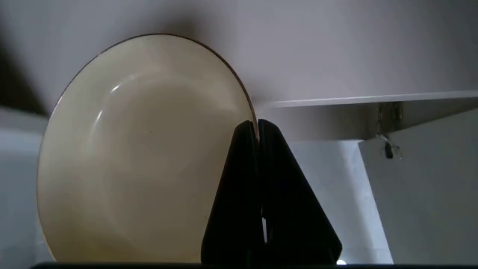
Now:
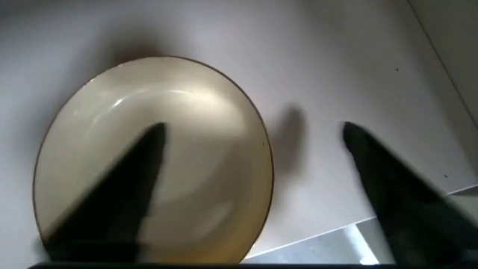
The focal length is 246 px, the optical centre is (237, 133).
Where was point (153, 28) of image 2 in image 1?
out of view
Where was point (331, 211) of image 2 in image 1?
[371, 92]
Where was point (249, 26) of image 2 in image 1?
out of view
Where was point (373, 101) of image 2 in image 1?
[435, 15]
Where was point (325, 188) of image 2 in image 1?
[372, 74]
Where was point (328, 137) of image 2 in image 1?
[387, 36]
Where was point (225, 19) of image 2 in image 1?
out of view
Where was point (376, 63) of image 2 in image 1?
out of view
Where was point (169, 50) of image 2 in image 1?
out of view
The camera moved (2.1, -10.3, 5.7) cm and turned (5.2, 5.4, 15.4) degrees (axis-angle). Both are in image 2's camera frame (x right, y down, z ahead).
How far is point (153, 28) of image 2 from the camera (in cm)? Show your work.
Same point in image 1: out of view, so can't triangulate
Depth by eye ≈ 20.9 cm
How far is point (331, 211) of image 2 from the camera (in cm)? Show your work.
Same point in image 1: (371, 92)
Lens distortion: small
Without the rotation = (371, 92) rotated by (-5.2, -5.4, -15.4) degrees = (329, 87)
Parallax in y = 87 - 211 = -124 px
Pixels from centre = 87 - 133 = -46 px
Depth = (focal length * move down - pixels from centre * move ahead) / parallax = (246 * (-10.3) - (-46) * 5.7) / (-124) = (-2533.8 - (-262.2)) / (-124) = -2271.6 / (-124) = 18.3 cm
